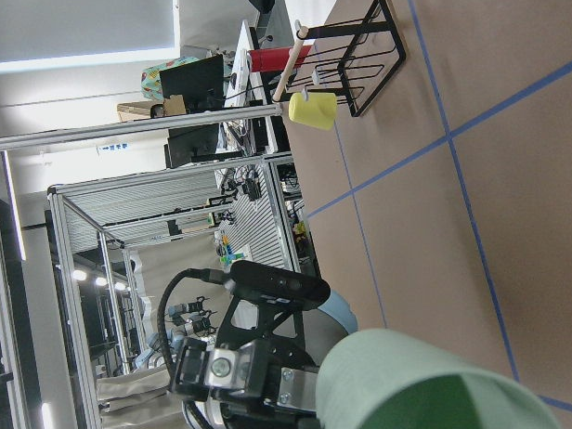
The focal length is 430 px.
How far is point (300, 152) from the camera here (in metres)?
1.385

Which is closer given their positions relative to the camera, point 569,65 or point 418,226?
point 569,65

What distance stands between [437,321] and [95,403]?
60.35 inches

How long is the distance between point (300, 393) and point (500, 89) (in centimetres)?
49.2

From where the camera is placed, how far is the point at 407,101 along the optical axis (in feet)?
2.495

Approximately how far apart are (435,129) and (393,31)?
0.196 m

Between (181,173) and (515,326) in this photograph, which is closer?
(515,326)

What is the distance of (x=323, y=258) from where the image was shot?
1.373 meters

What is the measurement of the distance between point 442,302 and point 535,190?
0.310 meters

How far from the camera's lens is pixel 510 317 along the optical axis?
2.042ft

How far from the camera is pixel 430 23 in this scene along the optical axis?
25.96 inches

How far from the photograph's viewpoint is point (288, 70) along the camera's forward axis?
81.7 centimetres

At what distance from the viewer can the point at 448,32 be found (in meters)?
0.628

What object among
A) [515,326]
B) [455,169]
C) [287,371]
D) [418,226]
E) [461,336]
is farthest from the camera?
[418,226]

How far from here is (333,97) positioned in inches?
34.03

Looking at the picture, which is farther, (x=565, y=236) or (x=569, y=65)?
(x=565, y=236)

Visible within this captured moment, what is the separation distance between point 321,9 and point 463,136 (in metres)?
0.763

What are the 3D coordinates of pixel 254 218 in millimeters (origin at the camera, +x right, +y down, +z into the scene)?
(-179, 24, 2464)

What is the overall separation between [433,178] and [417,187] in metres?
0.054

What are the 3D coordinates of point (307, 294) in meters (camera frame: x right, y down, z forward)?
(0.017, 0.064, 0.339)

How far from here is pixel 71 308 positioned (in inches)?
70.38

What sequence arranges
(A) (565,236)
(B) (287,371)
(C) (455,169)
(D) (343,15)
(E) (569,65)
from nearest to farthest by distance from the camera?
(B) (287,371), (E) (569,65), (A) (565,236), (C) (455,169), (D) (343,15)

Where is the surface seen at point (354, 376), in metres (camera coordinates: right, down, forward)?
(0.031, 0.075, 0.198)
